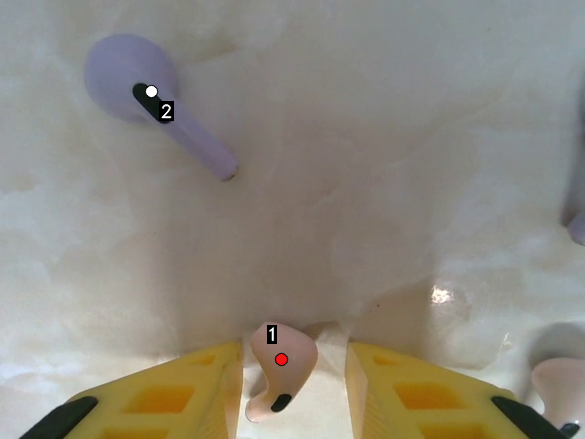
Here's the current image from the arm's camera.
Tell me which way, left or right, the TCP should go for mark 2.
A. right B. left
B
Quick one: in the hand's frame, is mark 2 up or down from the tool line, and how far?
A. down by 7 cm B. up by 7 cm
B
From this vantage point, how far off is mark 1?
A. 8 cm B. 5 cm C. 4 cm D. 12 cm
A
